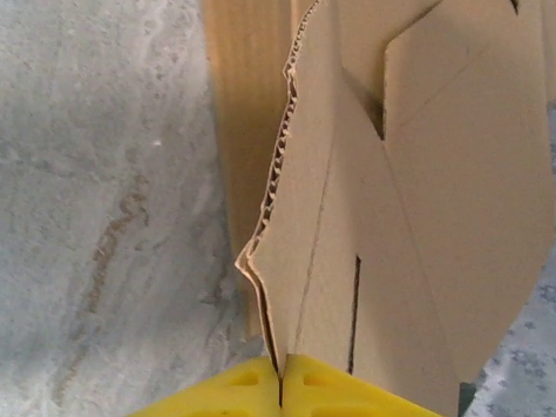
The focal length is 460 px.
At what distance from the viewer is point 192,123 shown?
213 millimetres

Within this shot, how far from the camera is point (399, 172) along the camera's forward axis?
11.57 inches

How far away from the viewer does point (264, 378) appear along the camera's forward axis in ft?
0.259

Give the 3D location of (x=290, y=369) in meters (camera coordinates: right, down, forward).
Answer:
(0.002, 0.029, 0.083)

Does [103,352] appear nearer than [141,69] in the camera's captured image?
No

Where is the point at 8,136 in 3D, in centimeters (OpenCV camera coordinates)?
(-9.6, -2.6, 16.1)

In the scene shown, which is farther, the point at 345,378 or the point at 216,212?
the point at 216,212

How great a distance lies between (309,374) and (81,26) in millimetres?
146

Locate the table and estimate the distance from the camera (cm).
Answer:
(31,220), 17.9 cm

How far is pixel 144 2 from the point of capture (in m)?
0.175

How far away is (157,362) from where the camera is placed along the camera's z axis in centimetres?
26.5

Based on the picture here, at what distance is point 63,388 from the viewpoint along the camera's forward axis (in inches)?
8.88

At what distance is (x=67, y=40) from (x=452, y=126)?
0.258 meters

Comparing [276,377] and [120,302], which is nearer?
[276,377]

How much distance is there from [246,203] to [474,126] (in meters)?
0.196

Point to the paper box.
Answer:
(441, 196)

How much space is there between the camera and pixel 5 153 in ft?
0.535

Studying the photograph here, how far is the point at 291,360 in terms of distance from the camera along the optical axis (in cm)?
8.7
